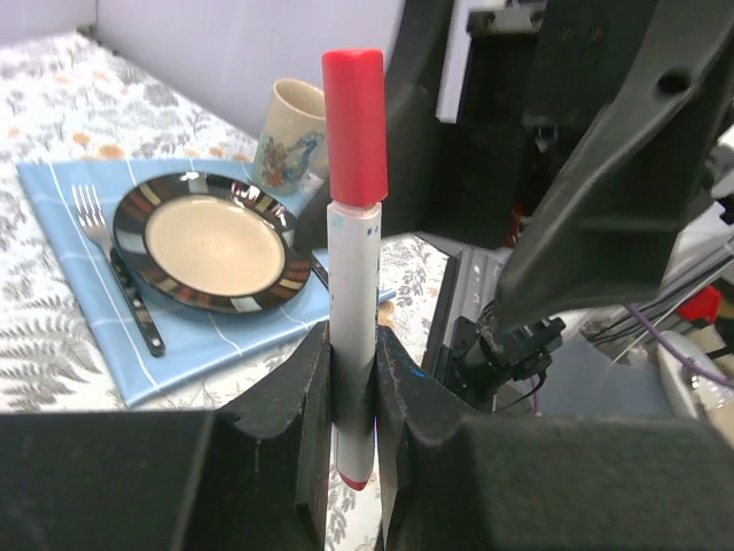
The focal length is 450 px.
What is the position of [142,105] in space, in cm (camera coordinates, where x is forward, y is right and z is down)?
(66.4, -32.1, -26.0)

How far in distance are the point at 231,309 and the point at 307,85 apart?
0.345 meters

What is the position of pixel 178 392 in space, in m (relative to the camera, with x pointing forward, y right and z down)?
(0.407, -0.163, 0.102)

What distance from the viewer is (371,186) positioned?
94 mm

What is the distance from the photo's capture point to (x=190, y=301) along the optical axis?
44.1 cm

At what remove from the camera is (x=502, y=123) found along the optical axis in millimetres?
172

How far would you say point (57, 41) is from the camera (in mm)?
678

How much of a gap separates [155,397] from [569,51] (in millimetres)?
391

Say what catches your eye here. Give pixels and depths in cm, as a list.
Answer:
- red cap (353,126): 8.8 cm
- white pen (350,299): 10.8 cm
- plate (211,243): 52.6 cm

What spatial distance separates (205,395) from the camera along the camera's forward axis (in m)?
0.415

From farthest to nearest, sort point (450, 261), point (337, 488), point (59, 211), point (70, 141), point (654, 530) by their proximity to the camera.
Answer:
point (450, 261)
point (70, 141)
point (59, 211)
point (337, 488)
point (654, 530)

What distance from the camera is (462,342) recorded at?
617 millimetres

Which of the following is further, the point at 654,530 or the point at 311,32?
the point at 311,32

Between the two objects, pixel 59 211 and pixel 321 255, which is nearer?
pixel 59 211

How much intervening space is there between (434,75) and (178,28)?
715 mm

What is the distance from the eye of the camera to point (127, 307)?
43.4cm

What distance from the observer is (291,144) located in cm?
59.6

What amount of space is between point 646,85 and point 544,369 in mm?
434
